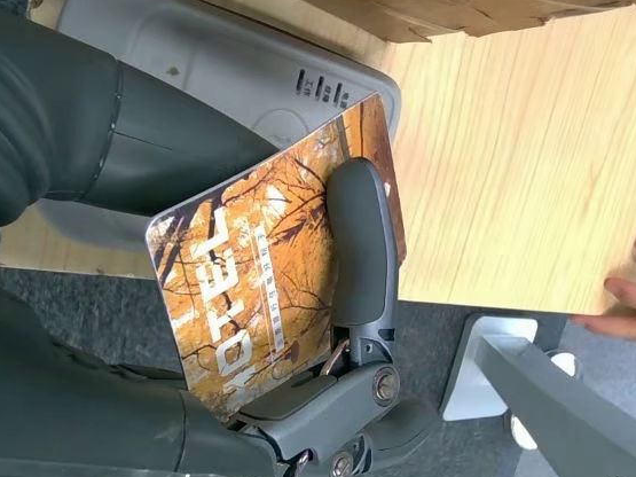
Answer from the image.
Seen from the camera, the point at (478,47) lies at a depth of 24.6 cm.
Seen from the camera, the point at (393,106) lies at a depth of 19.9 cm.
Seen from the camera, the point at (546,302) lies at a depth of 32.5 cm.
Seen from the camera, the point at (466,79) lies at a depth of 24.9 cm.
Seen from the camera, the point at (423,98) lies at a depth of 23.9 cm.
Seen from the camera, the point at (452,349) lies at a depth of 135.7 cm.
